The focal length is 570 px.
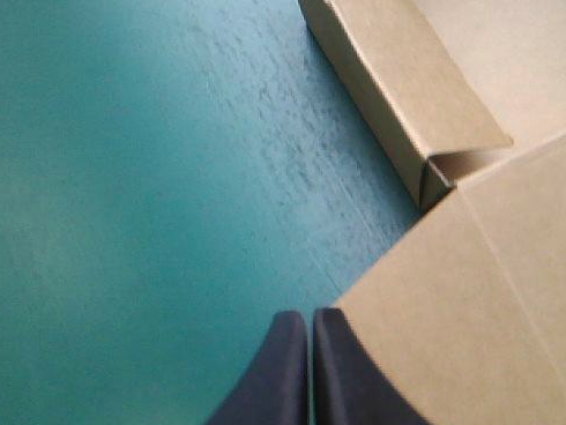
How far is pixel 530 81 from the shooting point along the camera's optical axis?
396 mm

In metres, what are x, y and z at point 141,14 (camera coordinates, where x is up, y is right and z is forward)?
(0.163, -0.116, 0.474)

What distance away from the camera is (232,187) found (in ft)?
1.367

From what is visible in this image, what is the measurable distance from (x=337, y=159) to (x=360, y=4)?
11.1cm

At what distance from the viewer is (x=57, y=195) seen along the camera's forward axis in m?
0.440

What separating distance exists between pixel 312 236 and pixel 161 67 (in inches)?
7.34

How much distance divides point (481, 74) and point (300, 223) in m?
0.167

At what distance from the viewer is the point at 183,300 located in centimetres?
40.0

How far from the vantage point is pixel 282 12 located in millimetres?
452

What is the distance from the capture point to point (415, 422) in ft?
0.250

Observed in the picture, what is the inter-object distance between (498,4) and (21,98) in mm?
378

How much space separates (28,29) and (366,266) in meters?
0.347

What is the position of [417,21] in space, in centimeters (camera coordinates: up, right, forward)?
(12.9, 9.1, 38.1)

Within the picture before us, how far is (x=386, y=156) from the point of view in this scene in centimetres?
40.2

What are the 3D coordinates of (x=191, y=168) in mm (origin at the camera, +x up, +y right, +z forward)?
(33, -68, 427)

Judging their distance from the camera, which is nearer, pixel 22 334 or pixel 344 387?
pixel 344 387

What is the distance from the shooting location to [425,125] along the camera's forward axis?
11.68 inches

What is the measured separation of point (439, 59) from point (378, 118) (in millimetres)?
62

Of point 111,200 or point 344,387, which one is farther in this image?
point 111,200

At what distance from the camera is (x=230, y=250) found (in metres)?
0.403
